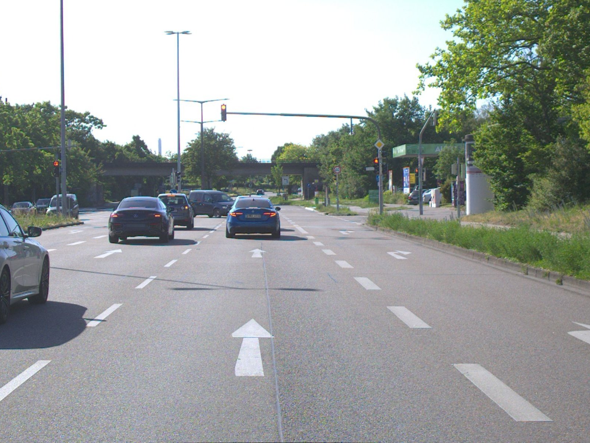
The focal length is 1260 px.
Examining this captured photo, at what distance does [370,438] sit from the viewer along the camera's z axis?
26.2 ft

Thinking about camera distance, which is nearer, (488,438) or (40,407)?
(488,438)

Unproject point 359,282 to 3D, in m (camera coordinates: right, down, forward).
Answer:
(1.12, 1.06, 22.01)

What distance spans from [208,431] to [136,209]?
30.8 meters

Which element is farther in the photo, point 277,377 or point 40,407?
point 277,377

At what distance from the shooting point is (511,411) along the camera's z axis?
9038 millimetres

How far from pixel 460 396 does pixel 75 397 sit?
9.61 ft

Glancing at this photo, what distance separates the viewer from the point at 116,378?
10.3 meters

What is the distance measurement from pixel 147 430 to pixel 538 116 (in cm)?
4364

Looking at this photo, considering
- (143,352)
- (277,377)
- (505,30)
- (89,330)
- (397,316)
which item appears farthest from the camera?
(505,30)

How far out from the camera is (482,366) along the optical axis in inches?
453

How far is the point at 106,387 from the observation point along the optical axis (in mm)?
10023

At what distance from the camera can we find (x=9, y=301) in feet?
47.1

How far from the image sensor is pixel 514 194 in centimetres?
5375

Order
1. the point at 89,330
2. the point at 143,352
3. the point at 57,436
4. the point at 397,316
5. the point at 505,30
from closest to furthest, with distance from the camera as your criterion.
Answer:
the point at 57,436 → the point at 143,352 → the point at 89,330 → the point at 397,316 → the point at 505,30

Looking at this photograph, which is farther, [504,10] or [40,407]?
[504,10]

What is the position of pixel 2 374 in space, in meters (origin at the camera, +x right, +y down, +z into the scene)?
(-2.44, 1.27, 10.49)

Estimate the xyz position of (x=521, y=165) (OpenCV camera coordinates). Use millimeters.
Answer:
(9370, -2290, 52406)

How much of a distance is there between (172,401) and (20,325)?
5.65 meters

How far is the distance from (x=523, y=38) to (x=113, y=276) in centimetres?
3041

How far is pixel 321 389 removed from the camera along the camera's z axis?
9.90m

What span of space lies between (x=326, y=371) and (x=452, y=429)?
2797mm

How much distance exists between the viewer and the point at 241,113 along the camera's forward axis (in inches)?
2512
